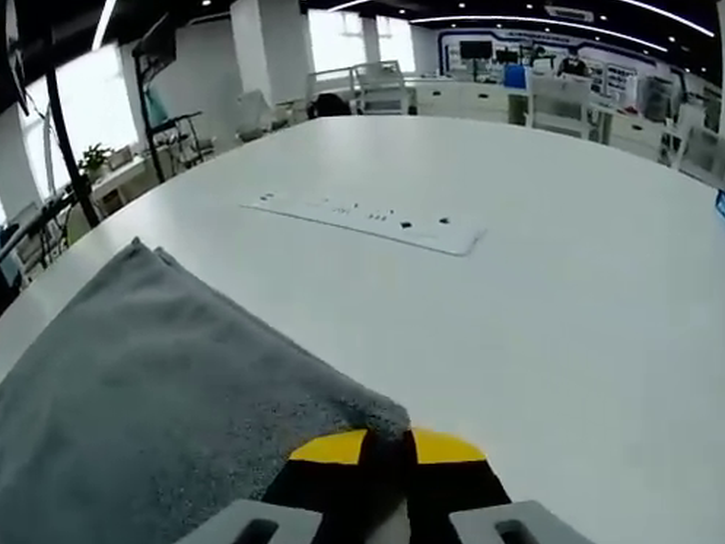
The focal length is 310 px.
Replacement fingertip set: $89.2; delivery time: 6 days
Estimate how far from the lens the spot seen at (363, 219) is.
Around 0.289 m.
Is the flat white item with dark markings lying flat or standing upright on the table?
Lying flat
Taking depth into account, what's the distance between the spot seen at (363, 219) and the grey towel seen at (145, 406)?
Around 0.238 m.
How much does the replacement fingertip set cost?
The replacement fingertip set costs $89.2.
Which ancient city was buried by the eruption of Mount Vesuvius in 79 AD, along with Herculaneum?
Pompeii
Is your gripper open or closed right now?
Closed on the cloth
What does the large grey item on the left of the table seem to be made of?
It seems to be made of soft fabric.
